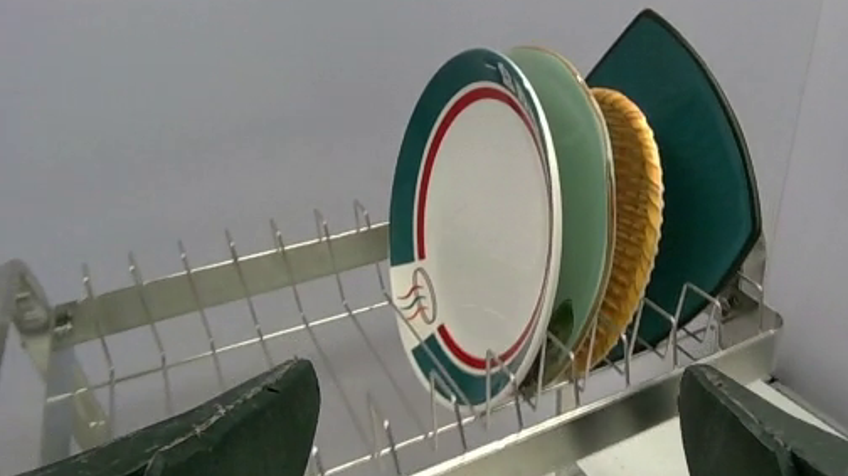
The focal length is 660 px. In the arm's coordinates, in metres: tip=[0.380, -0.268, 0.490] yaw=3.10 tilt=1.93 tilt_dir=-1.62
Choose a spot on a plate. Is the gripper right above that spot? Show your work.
Plate: pixel (477, 221)
Going straight down, the gripper lands: below the image
Offset right in the image: about -0.023 m
Offset up in the image: about 0.232 m
Image right, in the arm's axes = (cos(yaw), sin(yaw)) = (cos(3.10), sin(3.10)) = (-0.999, 0.042)
Image up, in the arm's axes = (-sin(yaw), cos(yaw)) = (-0.042, -0.999)
Move = offset right * image right + offset up * image up = -0.023 * (-0.999, 0.042) + 0.232 * (-0.042, -0.999) = (0.013, -0.233) m
Target = tip + move = (0.380, -0.268) + (0.013, -0.233) = (0.393, -0.501) m
Length of the move = sqrt(0.013^2 + (-0.233)^2) = 0.233 m
Lined up (within 0.02 m)? 0.233 >= 0.02, so no
